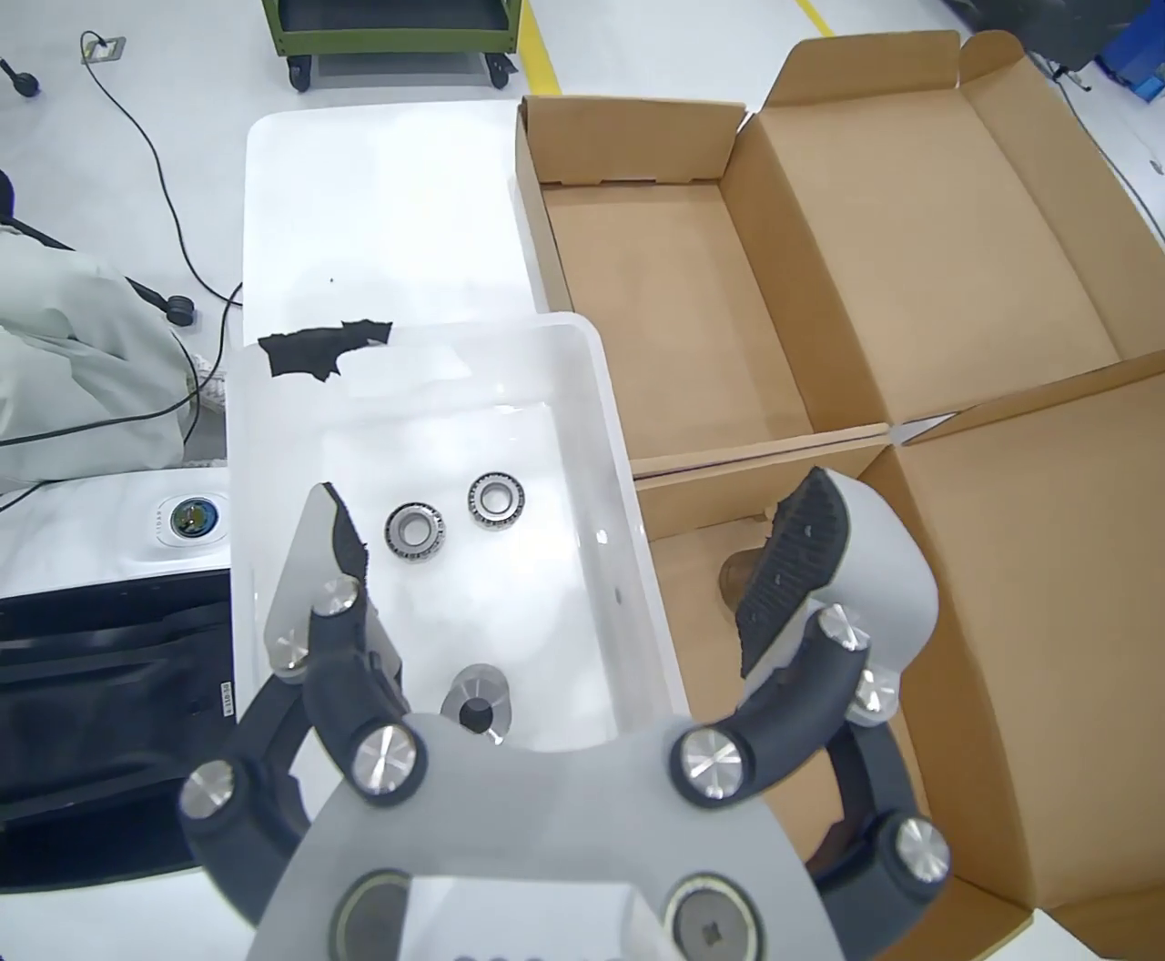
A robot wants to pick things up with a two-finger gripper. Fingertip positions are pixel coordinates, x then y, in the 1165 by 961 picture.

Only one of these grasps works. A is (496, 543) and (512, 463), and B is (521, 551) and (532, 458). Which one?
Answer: A

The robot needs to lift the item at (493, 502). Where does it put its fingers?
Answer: [[454, 511], [538, 491]]

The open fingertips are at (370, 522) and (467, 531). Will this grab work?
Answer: No

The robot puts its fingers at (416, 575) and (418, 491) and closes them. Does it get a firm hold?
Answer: Yes

